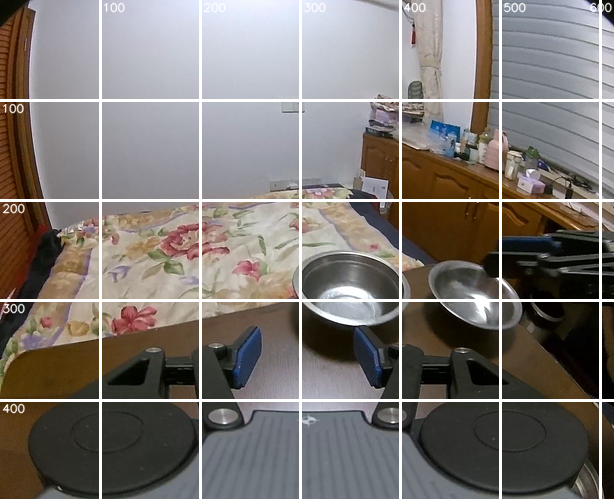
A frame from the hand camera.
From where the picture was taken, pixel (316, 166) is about 2.1 m away.
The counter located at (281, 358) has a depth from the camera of 0.3 m.
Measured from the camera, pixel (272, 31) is 1.4 m away.
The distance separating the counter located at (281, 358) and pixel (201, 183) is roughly 1.9 m.
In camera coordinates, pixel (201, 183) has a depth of 1.8 m.
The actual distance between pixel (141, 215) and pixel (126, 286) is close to 0.6 m.
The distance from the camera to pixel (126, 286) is 0.7 m.
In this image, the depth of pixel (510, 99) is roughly 1.2 m.
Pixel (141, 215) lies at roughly 1.2 m from the camera.
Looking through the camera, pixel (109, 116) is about 1.3 m away.
